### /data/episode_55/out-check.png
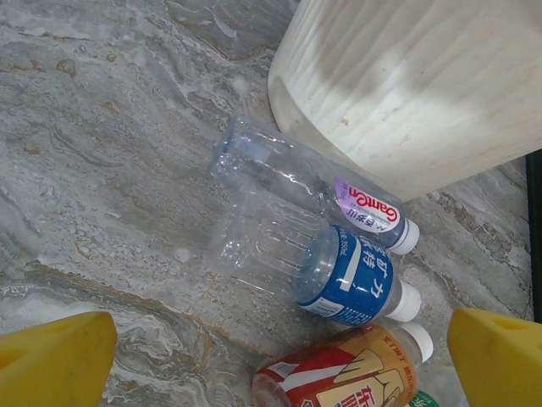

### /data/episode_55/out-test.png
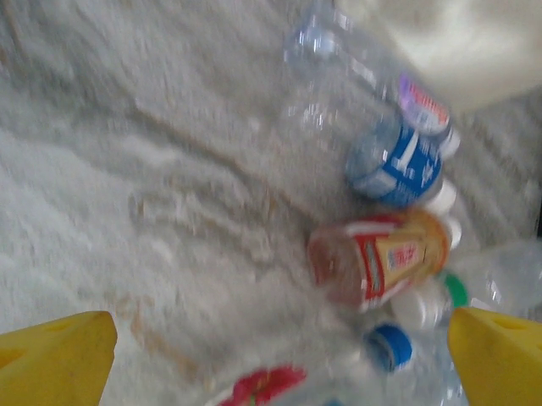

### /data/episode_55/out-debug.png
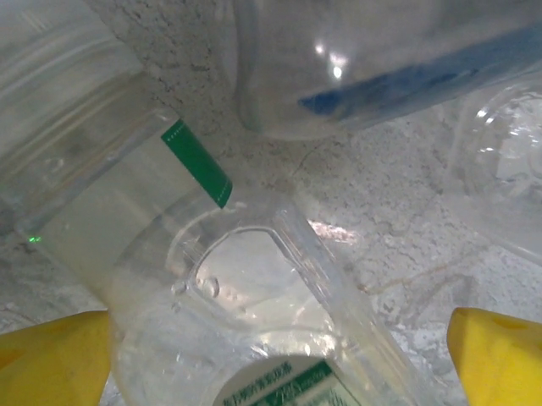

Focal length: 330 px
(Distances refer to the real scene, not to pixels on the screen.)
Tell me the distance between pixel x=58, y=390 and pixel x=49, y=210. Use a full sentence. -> In the real scene, pixel x=58, y=390 and pixel x=49, y=210 are separated by 45 millimeters, point to point.
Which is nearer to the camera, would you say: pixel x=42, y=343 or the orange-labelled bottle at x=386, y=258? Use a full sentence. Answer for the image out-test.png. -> In the depth comparison of pixel x=42, y=343 and the orange-labelled bottle at x=386, y=258, the closer one is pixel x=42, y=343.
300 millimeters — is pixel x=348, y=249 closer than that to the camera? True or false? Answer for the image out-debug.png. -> true
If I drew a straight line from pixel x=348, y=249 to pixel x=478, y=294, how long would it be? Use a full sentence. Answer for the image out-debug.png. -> Measured in 3D, the distance from pixel x=348, y=249 to pixel x=478, y=294 is 80 millimeters.
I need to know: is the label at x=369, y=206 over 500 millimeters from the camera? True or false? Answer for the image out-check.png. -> false
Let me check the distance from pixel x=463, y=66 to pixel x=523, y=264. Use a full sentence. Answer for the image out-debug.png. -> The vector from pixel x=463, y=66 to pixel x=523, y=264 has a length of 104 millimeters.
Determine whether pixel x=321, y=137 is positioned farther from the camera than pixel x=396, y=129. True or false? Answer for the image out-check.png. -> true
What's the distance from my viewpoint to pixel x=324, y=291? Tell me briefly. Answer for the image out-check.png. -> Looking through the camera, pixel x=324, y=291 is about 213 millimeters away.
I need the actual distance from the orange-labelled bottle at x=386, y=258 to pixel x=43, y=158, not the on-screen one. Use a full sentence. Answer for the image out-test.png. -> Going straight from the orange-labelled bottle at x=386, y=258 to pixel x=43, y=158 covers 214 millimeters.
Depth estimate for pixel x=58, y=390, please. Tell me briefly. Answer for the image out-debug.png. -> Measured from the camera, pixel x=58, y=390 is 71 millimeters away.
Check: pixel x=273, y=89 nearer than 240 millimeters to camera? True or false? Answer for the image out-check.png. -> false
